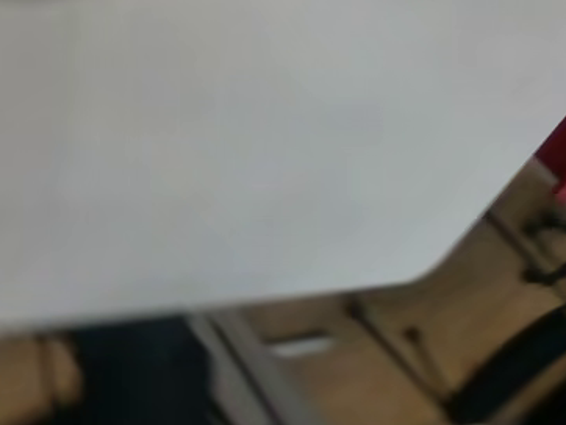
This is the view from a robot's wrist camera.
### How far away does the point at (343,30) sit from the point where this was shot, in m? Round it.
About 0.47 m

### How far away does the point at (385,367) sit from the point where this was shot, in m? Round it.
About 3.30 m

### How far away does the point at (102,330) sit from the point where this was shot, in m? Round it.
About 1.31 m

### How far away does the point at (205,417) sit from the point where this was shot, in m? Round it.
About 1.38 m

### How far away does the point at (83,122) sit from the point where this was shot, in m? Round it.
About 0.42 m

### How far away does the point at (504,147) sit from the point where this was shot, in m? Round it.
About 0.67 m

